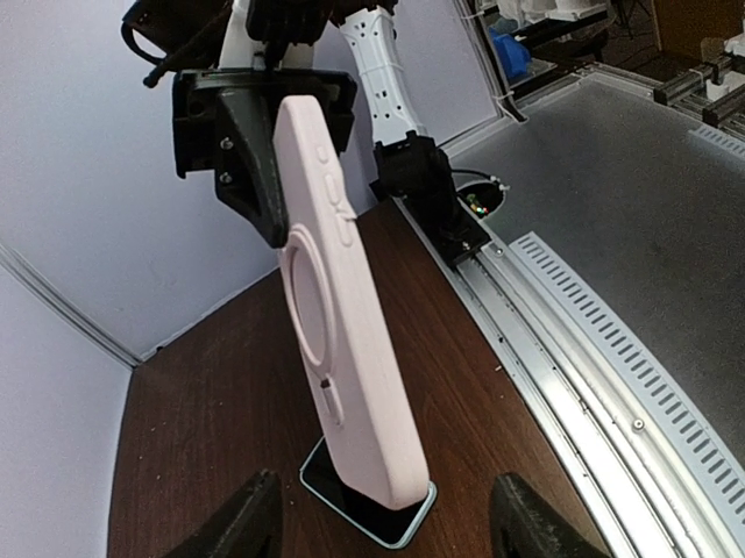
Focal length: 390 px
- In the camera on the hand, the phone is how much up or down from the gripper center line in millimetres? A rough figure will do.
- 244 millimetres down.
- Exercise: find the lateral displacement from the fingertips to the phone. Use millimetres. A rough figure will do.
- 5 millimetres to the right.
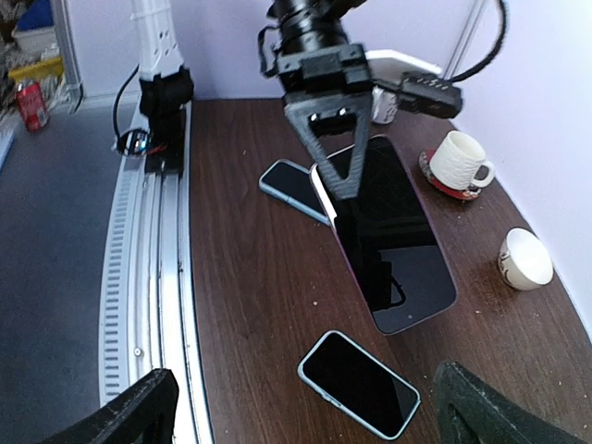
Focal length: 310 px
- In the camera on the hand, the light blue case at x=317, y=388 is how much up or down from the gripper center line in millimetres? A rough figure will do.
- 221 millimetres down.
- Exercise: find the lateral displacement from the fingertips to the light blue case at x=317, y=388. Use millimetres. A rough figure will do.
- 17 millimetres to the right.
